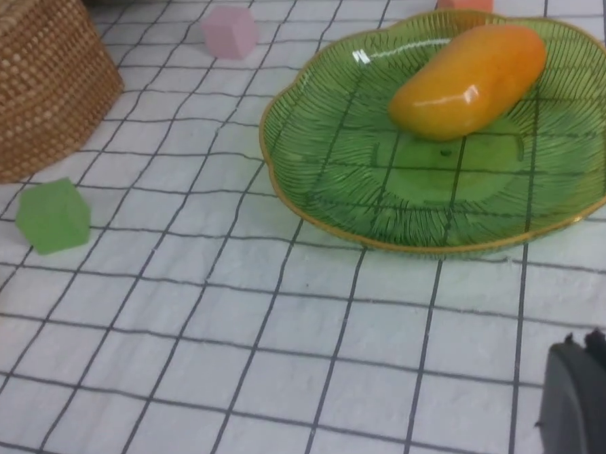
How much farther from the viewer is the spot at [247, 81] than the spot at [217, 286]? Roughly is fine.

approx. 16 centimetres

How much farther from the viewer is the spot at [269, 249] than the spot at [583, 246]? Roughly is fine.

approx. 6 centimetres

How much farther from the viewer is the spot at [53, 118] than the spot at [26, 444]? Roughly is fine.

approx. 16 centimetres

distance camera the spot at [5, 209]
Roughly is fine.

approx. 52 centimetres

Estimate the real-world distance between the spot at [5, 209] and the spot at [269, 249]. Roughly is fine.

approx. 25 centimetres

